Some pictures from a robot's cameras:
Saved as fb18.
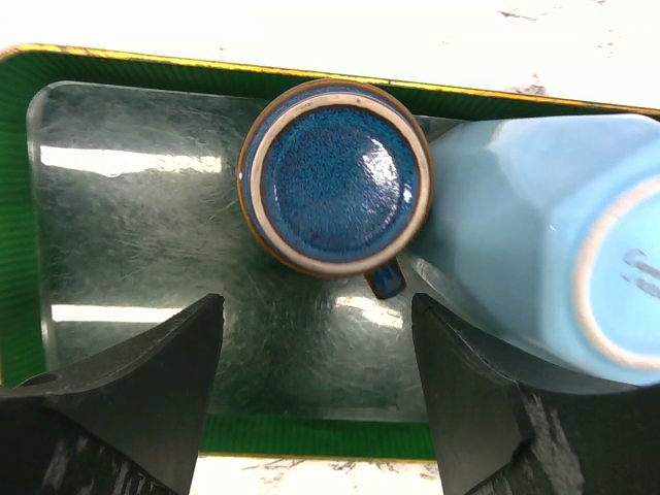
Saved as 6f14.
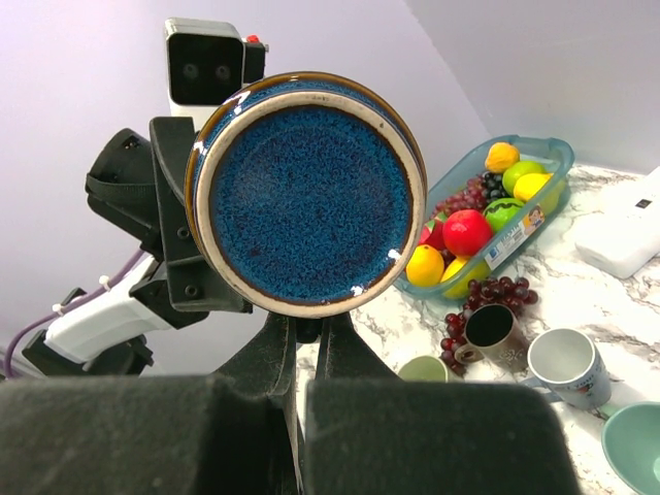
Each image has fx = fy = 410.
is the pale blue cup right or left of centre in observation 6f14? right
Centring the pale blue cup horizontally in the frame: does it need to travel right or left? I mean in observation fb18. left
